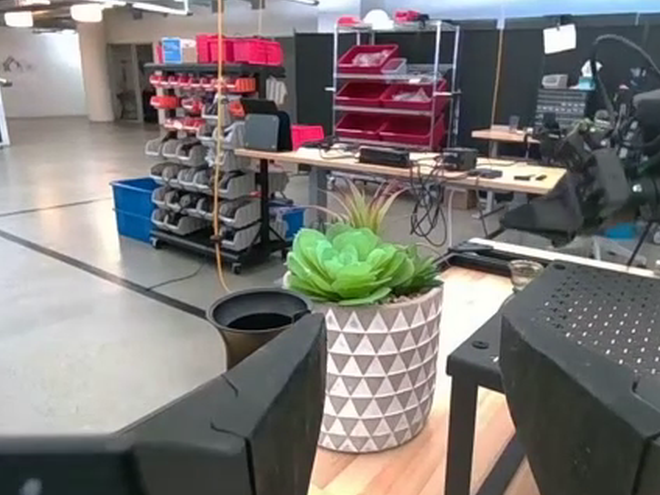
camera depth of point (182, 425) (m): 0.063
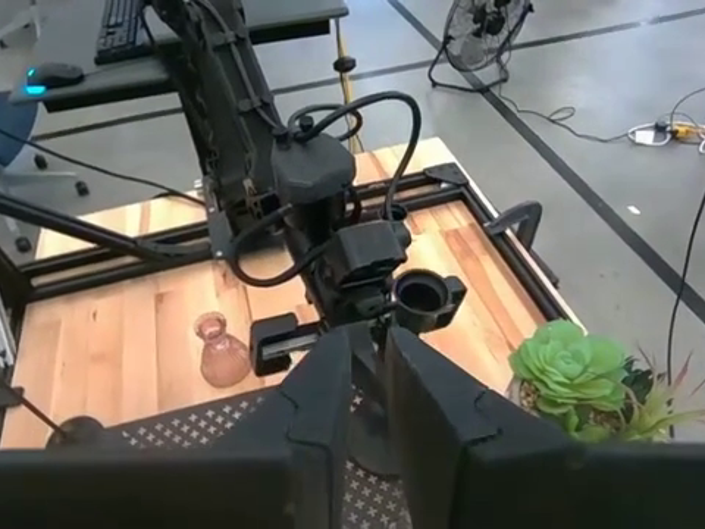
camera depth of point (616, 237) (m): 1.917
